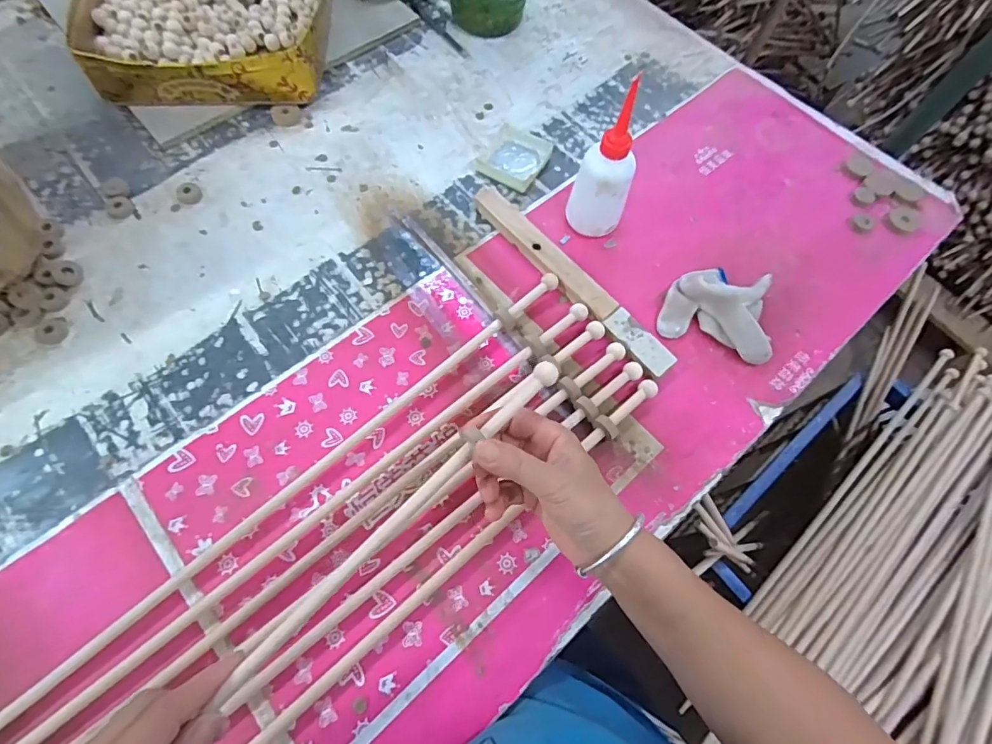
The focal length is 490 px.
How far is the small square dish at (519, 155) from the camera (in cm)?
61.6
